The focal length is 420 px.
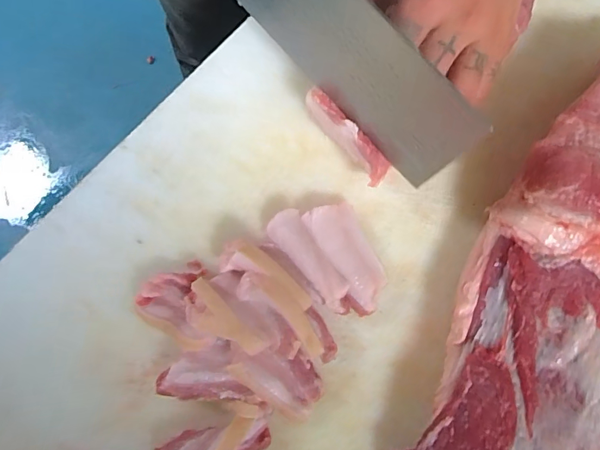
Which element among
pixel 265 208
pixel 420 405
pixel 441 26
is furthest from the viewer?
pixel 265 208

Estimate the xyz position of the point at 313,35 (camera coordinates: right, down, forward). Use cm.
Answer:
(0.9, -12.0, 26.4)

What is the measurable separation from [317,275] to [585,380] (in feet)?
0.59

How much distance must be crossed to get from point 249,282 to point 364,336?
91mm

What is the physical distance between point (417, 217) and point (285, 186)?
10.5 centimetres

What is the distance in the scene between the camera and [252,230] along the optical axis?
0.32m

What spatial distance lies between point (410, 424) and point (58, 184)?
1.17 meters

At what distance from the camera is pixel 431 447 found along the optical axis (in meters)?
0.26

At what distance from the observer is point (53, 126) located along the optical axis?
1177mm

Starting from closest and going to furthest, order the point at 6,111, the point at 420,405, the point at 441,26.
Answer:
the point at 441,26 → the point at 420,405 → the point at 6,111

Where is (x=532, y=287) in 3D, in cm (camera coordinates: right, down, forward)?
(14.7, 4.0, 26.0)

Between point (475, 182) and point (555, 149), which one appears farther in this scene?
point (475, 182)

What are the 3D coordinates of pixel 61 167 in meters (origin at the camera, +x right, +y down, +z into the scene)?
(-0.652, -0.158, 1.168)

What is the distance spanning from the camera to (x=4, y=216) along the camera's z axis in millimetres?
1138

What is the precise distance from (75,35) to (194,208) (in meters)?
1.31

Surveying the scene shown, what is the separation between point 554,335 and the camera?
10.33 inches

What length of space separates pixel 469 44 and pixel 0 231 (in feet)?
4.07

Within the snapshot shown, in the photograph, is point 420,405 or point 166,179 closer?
point 420,405

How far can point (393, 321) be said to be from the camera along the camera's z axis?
0.30 m

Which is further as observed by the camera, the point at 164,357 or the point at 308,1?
the point at 164,357

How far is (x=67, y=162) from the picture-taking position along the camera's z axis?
3.882 feet

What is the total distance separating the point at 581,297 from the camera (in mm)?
261

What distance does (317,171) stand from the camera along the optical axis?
1.078 ft
